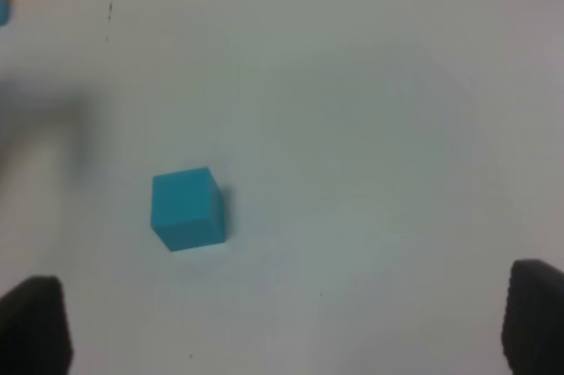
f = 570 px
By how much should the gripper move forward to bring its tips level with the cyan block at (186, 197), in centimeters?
25.5 cm
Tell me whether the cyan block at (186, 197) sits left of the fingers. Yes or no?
Yes
